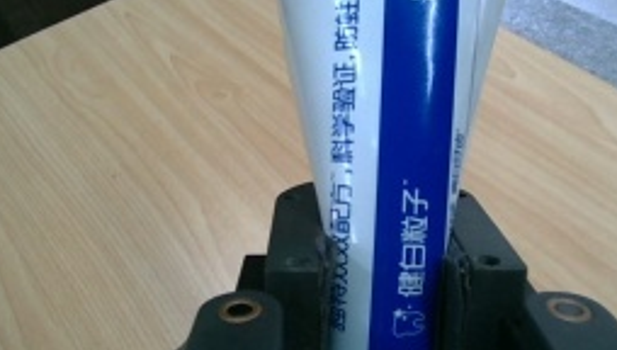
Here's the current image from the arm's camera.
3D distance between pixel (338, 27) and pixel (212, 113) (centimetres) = 29.1
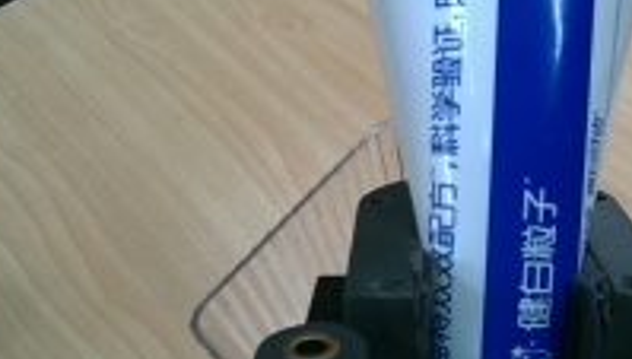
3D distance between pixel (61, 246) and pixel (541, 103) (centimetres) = 33.1
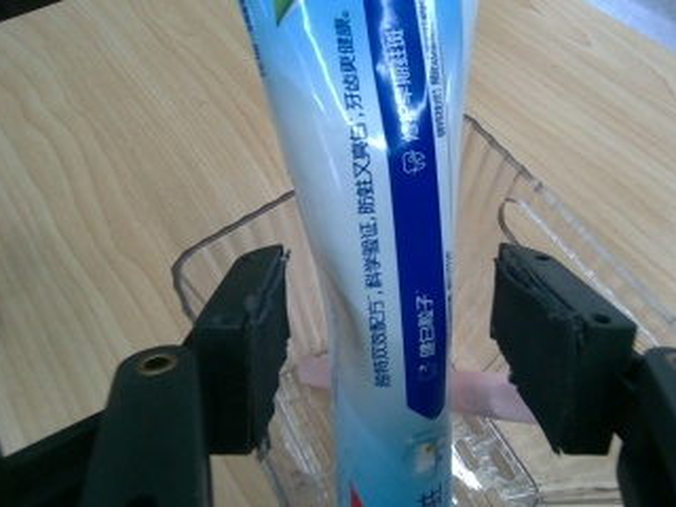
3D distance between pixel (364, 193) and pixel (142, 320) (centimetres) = 16.9
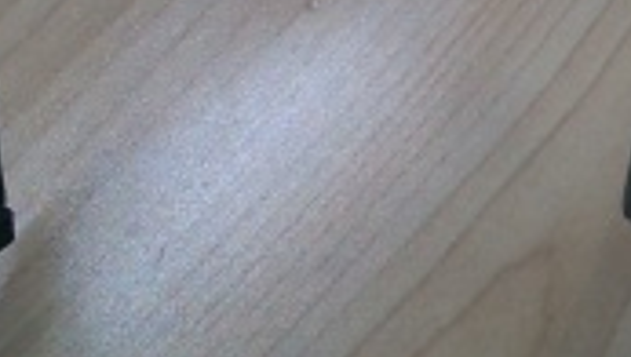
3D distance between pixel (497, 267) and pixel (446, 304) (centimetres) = 1.0
